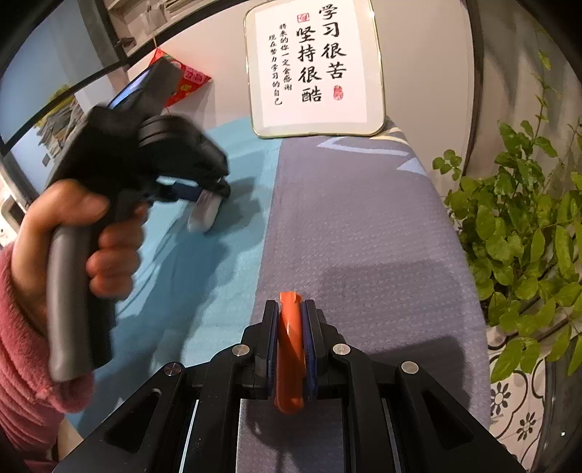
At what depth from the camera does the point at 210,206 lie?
207mm

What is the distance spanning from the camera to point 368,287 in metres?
0.132

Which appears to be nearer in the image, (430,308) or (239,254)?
(430,308)

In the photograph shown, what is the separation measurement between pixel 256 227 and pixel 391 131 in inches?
8.29

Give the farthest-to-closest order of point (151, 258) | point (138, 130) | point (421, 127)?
point (421, 127)
point (151, 258)
point (138, 130)

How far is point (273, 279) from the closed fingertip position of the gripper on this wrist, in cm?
3.2

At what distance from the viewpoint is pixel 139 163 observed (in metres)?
0.100

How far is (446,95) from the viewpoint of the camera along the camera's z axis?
1.352 feet

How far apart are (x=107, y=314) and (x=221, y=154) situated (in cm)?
13.2

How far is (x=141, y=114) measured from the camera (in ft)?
0.291

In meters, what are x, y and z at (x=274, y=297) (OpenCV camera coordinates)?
(-0.010, 0.032, 0.147)

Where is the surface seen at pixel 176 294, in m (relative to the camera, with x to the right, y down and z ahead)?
(-0.097, 0.039, 0.172)

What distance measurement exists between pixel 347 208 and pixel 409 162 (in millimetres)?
92

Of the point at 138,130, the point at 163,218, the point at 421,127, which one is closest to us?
the point at 138,130

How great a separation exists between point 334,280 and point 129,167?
0.143m

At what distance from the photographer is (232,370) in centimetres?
6.6

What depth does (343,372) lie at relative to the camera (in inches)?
2.75

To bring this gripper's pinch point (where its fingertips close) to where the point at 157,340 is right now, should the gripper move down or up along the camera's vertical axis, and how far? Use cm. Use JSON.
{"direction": "down", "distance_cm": 3.7}

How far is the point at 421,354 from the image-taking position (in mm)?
96

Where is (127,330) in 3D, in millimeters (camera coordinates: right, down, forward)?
(-152, 77, 160)

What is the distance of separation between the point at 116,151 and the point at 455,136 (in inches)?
32.37

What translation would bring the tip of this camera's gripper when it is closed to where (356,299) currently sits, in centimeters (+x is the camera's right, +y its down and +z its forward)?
(4.0, -0.5, 0.0)

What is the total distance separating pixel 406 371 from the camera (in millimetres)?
61

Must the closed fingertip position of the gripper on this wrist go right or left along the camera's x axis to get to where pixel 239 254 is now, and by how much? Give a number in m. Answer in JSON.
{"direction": "left", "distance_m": 0.041}

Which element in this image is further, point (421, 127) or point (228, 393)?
point (421, 127)

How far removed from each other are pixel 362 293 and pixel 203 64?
698mm
